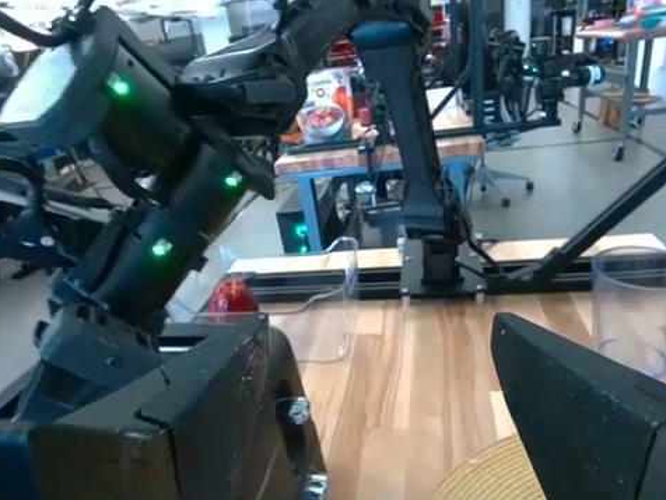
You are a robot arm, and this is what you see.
Tell me the distance from the camera to pixel (172, 398). In millimeters, please. Number only. 65
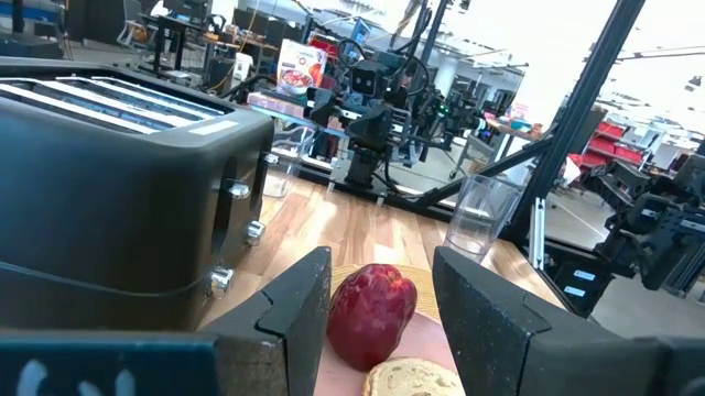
Tell me the distance from the camera to pixel (485, 210). In millimeters, please. Number only. 528
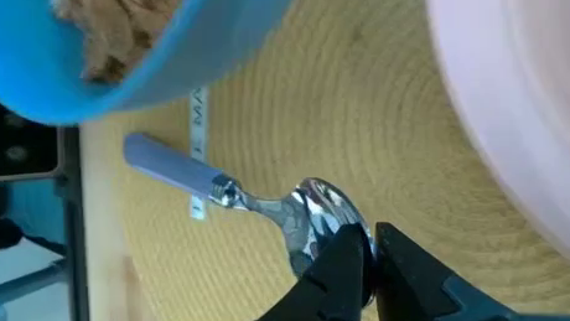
Tell me the distance from the camera to pixel (243, 237). In millimeters, please. Number only. 186
